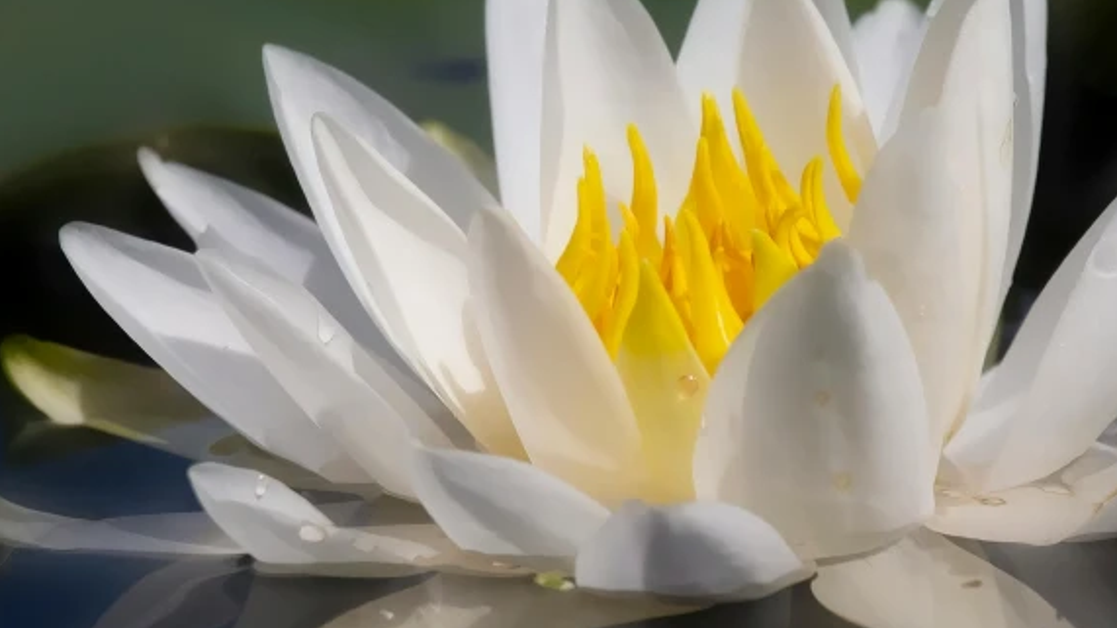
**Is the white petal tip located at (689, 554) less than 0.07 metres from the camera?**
nope

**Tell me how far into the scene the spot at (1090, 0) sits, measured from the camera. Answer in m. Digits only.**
0.245

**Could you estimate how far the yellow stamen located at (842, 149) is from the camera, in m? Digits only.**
0.185

